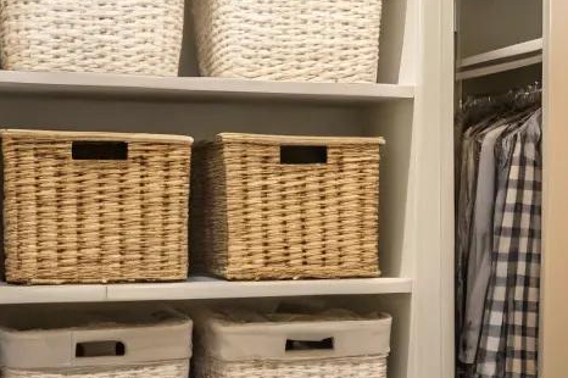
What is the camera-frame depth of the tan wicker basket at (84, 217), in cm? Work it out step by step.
Edge pixels: (0, 206), (189, 206)
True size parallel to the image plane ~ 35.1 cm
Apparent size = 189 - 0 = 189 px
Focal length ~ 1140 px
Distance from the camera = focal length * true size / apparent size = 1140 * 35.1 / 189 = 211.7 cm
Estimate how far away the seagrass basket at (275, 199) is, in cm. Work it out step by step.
Edge pixels: (189, 209), (380, 209)
True size parallel to the image plane ~ 38.1 cm
Apparent size = 380 - 189 = 191 px
Distance from the camera = focal length * true size / apparent size = 1140 * 38.1 / 191 = 227.4 cm
